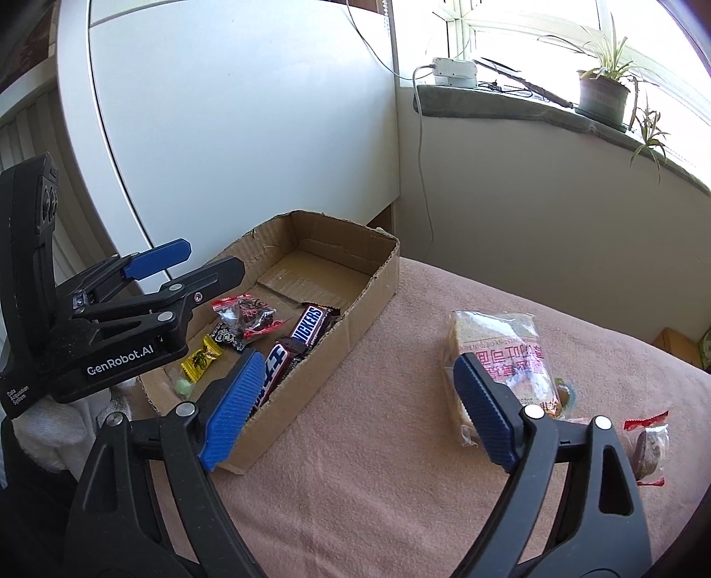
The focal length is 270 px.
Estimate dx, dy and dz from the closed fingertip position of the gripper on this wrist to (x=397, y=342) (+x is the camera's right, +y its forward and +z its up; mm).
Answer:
(37, 120, -21)

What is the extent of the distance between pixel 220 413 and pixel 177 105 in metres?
0.317

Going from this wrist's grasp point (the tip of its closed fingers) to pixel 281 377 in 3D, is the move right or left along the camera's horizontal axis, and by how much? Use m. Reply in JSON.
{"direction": "left", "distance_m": 0.057}

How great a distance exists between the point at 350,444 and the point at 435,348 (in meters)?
0.114

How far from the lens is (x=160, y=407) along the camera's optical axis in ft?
0.507

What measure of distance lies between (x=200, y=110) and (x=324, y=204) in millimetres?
296

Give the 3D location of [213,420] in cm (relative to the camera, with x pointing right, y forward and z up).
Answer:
(-4.4, 6.8, -4.3)

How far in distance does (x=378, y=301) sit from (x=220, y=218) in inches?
9.27

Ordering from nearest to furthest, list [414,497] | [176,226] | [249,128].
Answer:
[414,497] → [176,226] → [249,128]

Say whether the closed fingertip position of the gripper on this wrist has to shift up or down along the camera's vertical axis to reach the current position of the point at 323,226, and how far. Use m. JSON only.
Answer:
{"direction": "up", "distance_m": 0.100}

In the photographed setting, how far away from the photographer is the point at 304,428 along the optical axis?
0.633ft

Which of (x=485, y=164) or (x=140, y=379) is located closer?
(x=140, y=379)

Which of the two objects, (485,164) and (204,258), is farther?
(485,164)

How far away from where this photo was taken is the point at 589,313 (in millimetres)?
553

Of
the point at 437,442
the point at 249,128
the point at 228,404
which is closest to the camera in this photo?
the point at 228,404

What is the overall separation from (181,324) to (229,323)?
17.5cm

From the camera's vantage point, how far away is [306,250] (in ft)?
1.176

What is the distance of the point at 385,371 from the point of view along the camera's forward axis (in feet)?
0.746

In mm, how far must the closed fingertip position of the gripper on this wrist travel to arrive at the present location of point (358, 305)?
86

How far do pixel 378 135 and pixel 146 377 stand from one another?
0.617 metres

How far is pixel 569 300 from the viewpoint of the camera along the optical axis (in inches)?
22.73

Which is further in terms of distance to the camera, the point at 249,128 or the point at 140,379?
the point at 249,128

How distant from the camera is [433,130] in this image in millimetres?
568

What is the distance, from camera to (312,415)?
202mm

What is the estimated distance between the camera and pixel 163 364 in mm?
88

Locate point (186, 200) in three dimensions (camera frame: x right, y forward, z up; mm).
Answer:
(-204, 273, 96)

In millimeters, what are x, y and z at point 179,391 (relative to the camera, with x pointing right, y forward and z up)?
(-167, 203, -105)
